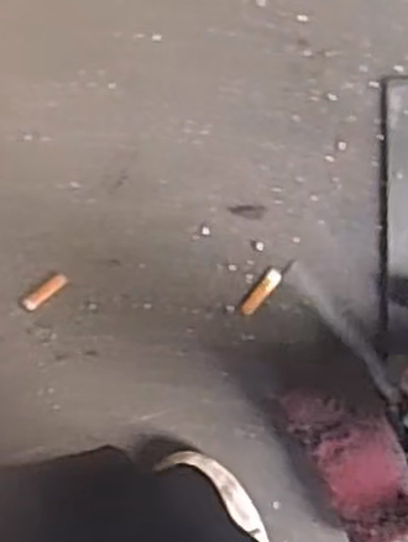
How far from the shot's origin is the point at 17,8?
2.443ft

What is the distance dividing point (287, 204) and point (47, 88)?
0.705 feet

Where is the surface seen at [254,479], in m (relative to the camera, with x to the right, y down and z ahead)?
(0.042, 0.177, 0.754)

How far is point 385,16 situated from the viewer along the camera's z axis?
2.489ft

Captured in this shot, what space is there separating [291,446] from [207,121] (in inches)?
11.03

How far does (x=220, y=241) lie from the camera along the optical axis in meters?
0.762

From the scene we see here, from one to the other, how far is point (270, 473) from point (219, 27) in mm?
369

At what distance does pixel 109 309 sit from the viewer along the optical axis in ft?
2.541

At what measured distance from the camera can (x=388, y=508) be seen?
72.2cm

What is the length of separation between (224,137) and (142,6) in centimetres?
12.1

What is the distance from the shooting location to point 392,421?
0.736m

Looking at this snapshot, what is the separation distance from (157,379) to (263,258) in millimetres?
137

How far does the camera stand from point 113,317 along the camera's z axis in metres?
0.775

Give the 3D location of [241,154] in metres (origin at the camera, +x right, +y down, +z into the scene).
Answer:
(0.031, -0.094, 0.760)

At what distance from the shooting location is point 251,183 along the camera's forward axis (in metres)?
0.758

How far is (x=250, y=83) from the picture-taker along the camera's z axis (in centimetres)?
75.9

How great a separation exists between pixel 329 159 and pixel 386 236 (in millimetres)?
79

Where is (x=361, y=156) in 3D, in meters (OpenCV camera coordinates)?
(0.131, -0.094, 0.760)
